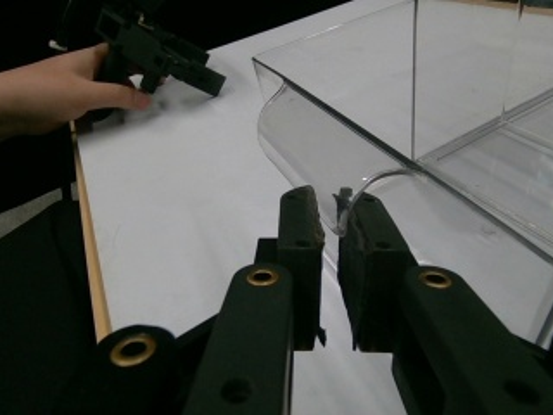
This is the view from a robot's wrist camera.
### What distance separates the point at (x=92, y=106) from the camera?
Looks like 0.376 meters.

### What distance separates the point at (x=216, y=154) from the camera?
Looks like 0.318 meters.

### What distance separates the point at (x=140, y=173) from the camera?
Looks like 0.322 meters.

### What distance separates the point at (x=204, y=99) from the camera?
Looks like 0.411 meters.

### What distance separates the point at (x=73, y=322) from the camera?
Looks like 0.273 meters.

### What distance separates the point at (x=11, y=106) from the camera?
Looks like 0.359 meters.

